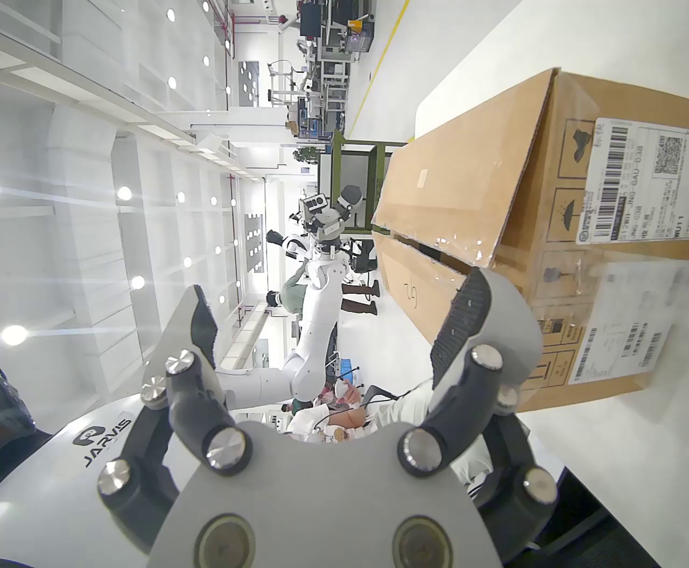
Operator: How much distance separates the camera from the point at (140, 50)? I need it in metres.
Robot: 3.98
Operator: What's the 3D distance the point at (92, 262) to the point at (140, 50)? I need it in metres.
Robot: 3.66
Operator: Estimate depth: the point at (309, 360). I need it in metres.
Robot: 0.61
Operator: Depth comparison between the point at (73, 312) and the point at (235, 310): which is farther?
Robot: point at (235, 310)
Operator: Estimate how far from the lens the point at (109, 342) is. I need it in metres.
Robot: 4.05
